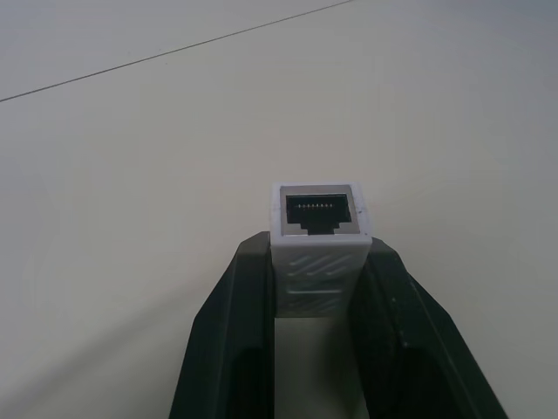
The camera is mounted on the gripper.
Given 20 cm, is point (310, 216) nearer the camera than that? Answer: Yep
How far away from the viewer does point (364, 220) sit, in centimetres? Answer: Approx. 7.3 cm
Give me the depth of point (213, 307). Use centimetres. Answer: Approx. 6.4 cm
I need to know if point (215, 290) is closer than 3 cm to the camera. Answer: Nope
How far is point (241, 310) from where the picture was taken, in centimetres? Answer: Approx. 6.2 cm
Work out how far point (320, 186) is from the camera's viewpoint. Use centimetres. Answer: Approx. 8.0 cm
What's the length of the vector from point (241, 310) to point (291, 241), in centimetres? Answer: Approx. 1.8 cm
